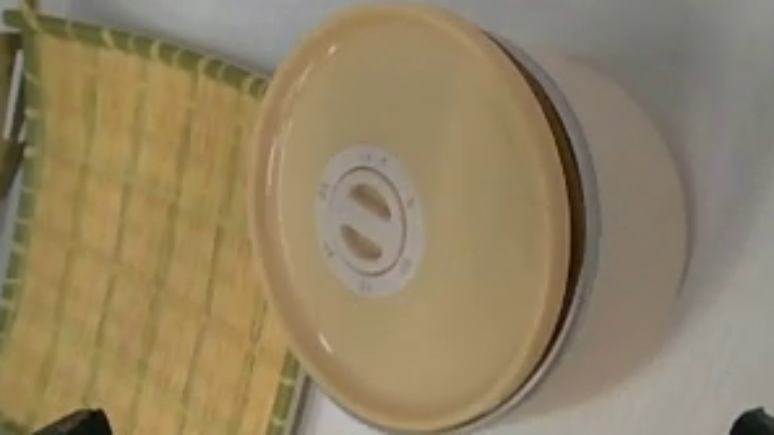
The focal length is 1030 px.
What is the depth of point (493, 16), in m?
0.342
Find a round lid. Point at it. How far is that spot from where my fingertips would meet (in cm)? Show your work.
Where the fingertips would meet: pixel (414, 426), depth ≈ 14.9 cm
Round lid: pixel (407, 186), depth ≈ 27.0 cm
Ahead = object depth - fingertip depth = 27.0 - 14.9 = 12.1 cm
Right of the fingertips ≈ -0.5 cm
Down from the fingertips ≈ -4.7 cm
Straight-line distance = √(ahead² + right² + down²) = √(12.1² + (-0.5)² + (-4.7)²) = 13.0 cm
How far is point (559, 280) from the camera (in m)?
0.243
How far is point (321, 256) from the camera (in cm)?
29.8
